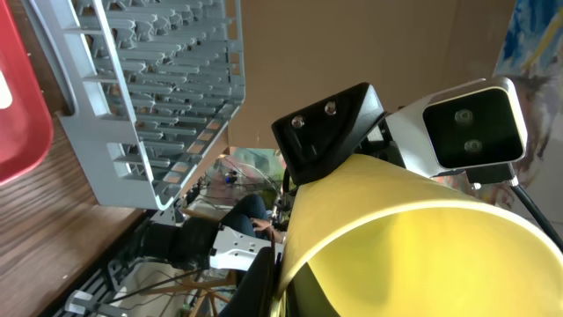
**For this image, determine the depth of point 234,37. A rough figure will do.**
~75 centimetres.

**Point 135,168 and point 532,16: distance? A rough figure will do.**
~92 centimetres.

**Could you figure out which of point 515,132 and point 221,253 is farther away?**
Point 221,253.

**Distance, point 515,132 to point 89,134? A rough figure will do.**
~43 centimetres.

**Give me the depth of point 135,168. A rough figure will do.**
~40 centimetres.

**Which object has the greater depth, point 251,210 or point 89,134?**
Point 251,210.

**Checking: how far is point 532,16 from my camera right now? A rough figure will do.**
~67 centimetres.

